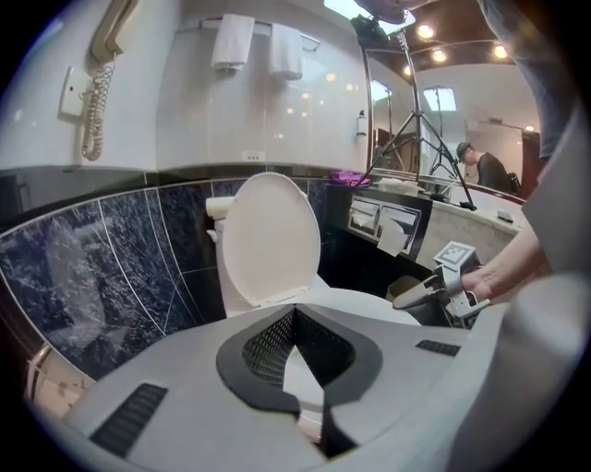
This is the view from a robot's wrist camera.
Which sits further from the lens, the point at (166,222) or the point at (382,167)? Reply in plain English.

Farther: the point at (382,167)

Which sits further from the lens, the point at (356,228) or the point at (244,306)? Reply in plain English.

Farther: the point at (356,228)

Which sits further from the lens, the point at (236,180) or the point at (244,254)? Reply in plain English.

Farther: the point at (236,180)

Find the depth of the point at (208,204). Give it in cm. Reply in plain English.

The camera is 46.7 cm from the point at (208,204).

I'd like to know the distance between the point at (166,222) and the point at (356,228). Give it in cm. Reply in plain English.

Somewhere around 85.2 cm.

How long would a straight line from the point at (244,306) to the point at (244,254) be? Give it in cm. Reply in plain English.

I'd say 20.3 cm.

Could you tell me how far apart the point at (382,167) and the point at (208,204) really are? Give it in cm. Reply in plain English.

About 108.9 cm apart.

